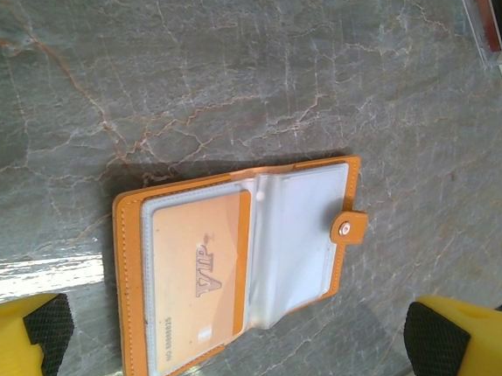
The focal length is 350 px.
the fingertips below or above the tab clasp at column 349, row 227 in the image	below
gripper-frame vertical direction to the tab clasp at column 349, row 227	down
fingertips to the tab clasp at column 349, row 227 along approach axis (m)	0.112
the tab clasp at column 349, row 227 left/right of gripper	right
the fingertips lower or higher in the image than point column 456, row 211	lower
